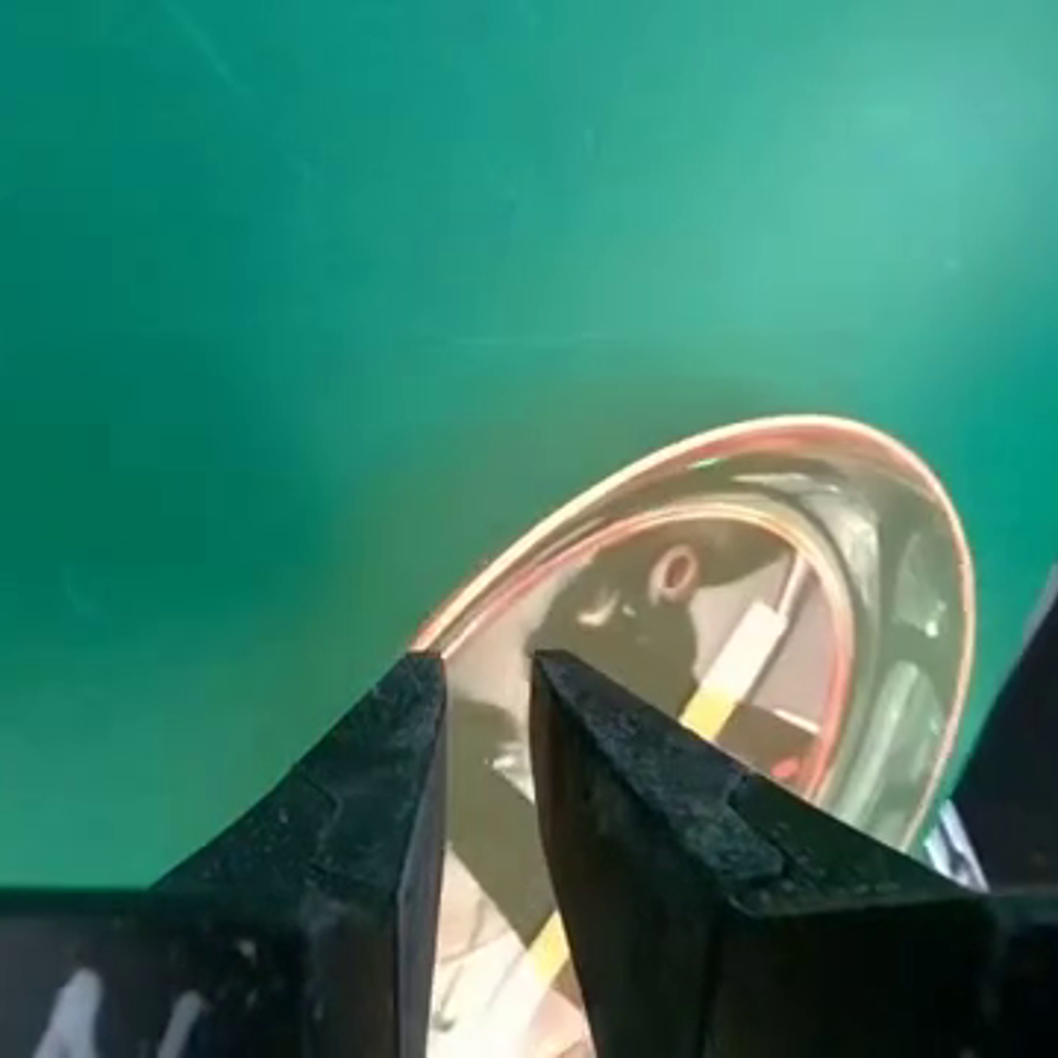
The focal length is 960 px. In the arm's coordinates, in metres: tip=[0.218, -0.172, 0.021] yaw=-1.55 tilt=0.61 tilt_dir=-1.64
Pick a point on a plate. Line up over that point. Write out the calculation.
Plate: at (745, 636)
Going straight down, the gripper lands at: (398, 639)
Offset right in the picture ≈ 0.075 m
Offset up in the picture ≈ -0.024 m
Picture right, in the arm's axes = (cos(yaw), sin(yaw)) = (cos(-1.55), sin(-1.55)) = (0.021, -1.000)
Picture up, in the arm's axes = (-sin(yaw), cos(yaw)) = (1.000, 0.021)
Move = offset right * picture right + offset up * picture up = 0.075 * (0.021, -1.000) + (-0.024) * (1.000, 0.021) = (-0.022, -0.076) m
Goal = tip + move = (0.218, -0.172) + (-0.022, -0.076) = (0.196, -0.248) m
Distance to move = sqrt((-0.022)^2 + (-0.076)^2) = 0.079 m
Lined up before the move (within 0.02 m)? 0.079 >= 0.02, so no
